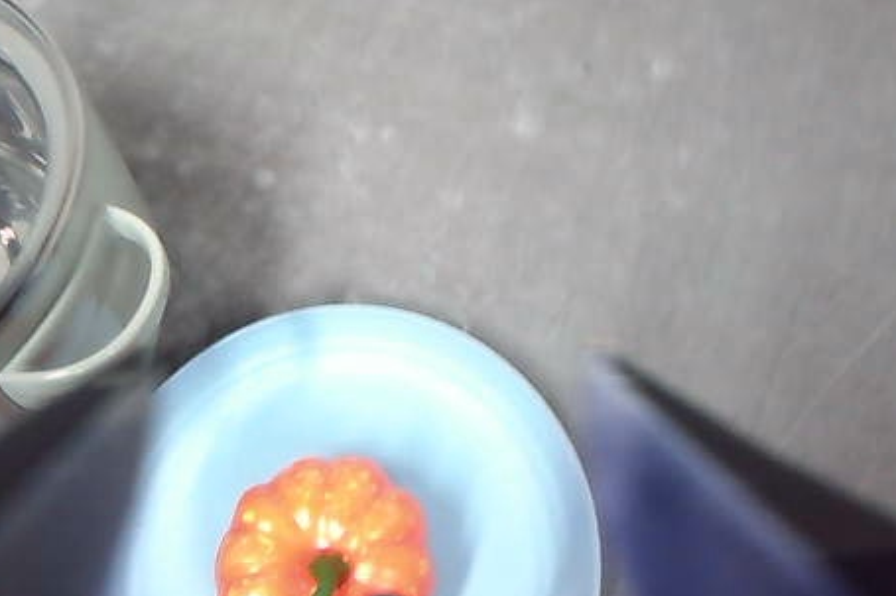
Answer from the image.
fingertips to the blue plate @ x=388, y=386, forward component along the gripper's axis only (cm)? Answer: 22
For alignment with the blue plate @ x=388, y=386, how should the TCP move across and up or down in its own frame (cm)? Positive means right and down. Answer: 1, 15
